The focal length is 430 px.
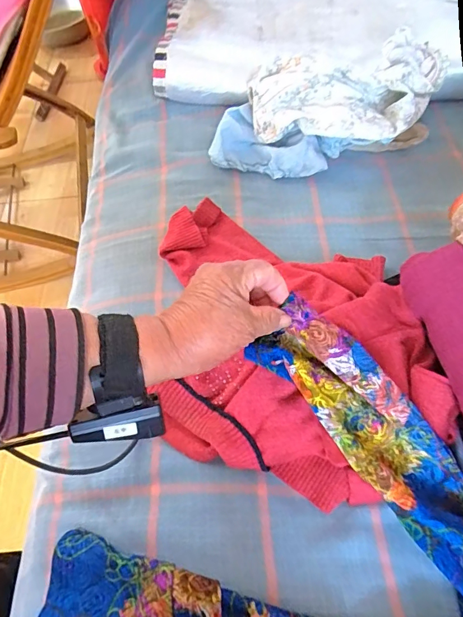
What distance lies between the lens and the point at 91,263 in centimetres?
56.9

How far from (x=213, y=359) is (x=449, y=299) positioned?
22.6 centimetres

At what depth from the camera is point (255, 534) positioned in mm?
380

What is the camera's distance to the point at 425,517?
1.100 feet

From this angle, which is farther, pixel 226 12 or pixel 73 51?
pixel 73 51

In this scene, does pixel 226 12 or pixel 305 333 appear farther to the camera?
pixel 226 12

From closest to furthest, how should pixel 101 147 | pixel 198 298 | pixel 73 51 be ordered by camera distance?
1. pixel 198 298
2. pixel 101 147
3. pixel 73 51

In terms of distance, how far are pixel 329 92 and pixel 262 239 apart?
0.753 feet

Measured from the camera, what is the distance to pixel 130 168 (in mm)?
635

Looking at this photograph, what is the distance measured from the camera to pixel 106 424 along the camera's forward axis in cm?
31.8

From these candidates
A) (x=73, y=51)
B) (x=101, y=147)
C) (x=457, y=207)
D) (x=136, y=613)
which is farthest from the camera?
(x=73, y=51)

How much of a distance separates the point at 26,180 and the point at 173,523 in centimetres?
130.4

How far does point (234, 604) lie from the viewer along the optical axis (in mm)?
339

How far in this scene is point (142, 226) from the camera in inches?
22.52

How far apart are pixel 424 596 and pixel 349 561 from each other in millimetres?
65

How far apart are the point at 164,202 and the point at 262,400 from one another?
1.043ft

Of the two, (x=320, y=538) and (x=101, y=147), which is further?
(x=101, y=147)

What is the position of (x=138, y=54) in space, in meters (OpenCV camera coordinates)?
(-0.161, -0.438, 0.734)

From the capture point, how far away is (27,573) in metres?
0.408

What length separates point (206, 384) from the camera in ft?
1.424

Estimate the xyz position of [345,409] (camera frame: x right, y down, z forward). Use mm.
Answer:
(98, 87, 370)

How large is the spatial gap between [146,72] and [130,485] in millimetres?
639

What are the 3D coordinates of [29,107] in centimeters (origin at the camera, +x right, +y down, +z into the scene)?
(-70.4, -70.4, 149.1)
